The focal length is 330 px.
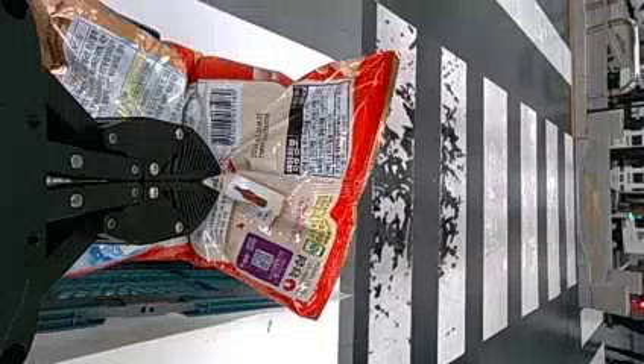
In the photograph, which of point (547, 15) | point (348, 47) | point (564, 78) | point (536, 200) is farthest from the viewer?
point (564, 78)

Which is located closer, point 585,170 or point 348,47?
point 348,47

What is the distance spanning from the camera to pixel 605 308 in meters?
4.817

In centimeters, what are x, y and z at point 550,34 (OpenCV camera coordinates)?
(302.9, -194.8, 432.5)

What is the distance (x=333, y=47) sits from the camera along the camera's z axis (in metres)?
1.632

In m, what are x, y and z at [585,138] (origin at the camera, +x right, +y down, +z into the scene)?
(4.209, -0.670, 5.213)

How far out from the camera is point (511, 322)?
3.121 metres

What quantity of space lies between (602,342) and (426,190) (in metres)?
6.750

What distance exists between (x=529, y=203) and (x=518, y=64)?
1506 millimetres

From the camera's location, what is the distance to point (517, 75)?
3.409m

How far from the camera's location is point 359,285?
171.0cm

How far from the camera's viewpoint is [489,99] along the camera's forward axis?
2.917m

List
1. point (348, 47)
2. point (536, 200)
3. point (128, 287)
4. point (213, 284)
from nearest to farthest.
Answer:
point (128, 287)
point (213, 284)
point (348, 47)
point (536, 200)

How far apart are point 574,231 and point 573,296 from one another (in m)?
0.962

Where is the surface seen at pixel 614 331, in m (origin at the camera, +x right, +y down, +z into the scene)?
(6.143, 3.182, 6.879)

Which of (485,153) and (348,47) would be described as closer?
(348,47)

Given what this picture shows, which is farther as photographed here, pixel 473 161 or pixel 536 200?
pixel 536 200

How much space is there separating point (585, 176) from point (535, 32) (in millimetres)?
2783

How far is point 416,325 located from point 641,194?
798.8cm

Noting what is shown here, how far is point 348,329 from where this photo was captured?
5.399ft

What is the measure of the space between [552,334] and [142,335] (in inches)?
199.37

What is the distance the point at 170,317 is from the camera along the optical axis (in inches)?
15.19

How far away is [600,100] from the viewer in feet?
16.982
